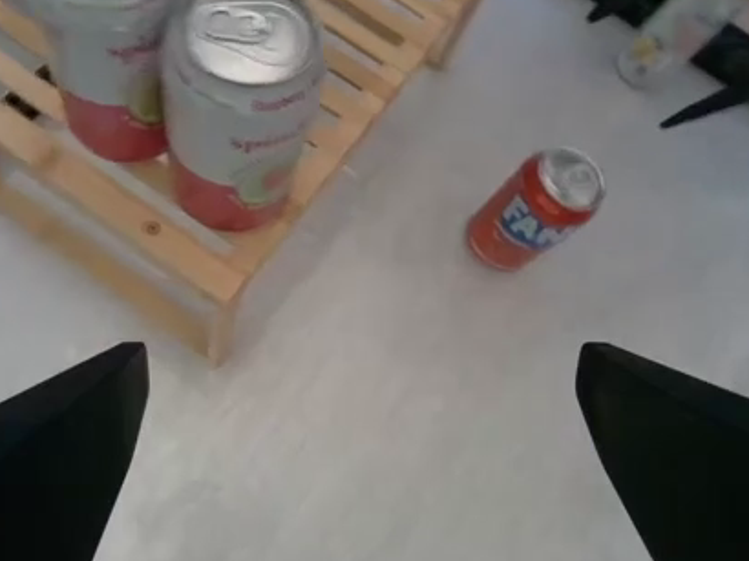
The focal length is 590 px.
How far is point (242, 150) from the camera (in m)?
0.237
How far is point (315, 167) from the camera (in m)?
0.341
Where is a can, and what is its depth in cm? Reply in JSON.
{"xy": [243, 44], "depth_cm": 21.3}
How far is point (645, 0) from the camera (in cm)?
67.3
